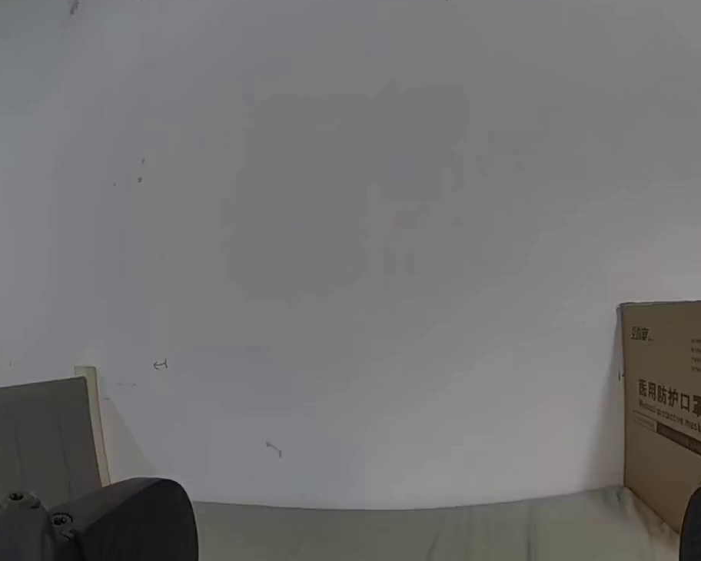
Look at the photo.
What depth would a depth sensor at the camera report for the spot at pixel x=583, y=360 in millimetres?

Roughly 971 mm from the viewpoint.

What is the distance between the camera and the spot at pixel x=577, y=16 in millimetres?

Looks like 1036 mm.

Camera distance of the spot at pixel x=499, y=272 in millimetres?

1030 mm from the camera.

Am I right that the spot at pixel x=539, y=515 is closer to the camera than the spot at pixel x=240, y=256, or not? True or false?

true

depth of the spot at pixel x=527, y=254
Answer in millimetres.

Close to 1020 mm.

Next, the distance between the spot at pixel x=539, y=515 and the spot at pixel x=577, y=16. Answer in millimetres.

Somewhere around 1404 mm.

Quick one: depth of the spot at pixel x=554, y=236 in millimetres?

I'd estimate 1010 mm.

